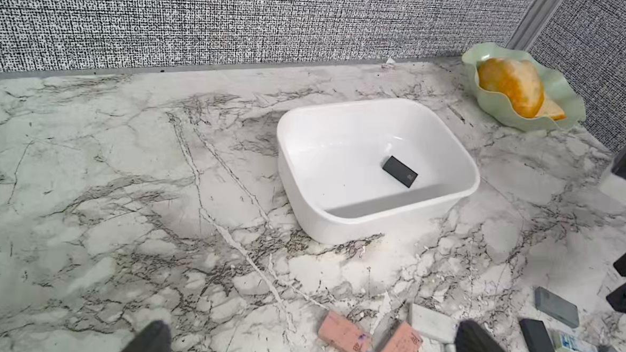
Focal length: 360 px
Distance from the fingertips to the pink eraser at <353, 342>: 26.7 cm.
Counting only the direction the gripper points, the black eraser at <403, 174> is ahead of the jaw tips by 34.5 cm.
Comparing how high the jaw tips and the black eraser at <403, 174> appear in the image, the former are lower.
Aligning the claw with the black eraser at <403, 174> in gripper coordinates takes 13.0 cm right and 17.5 cm down.
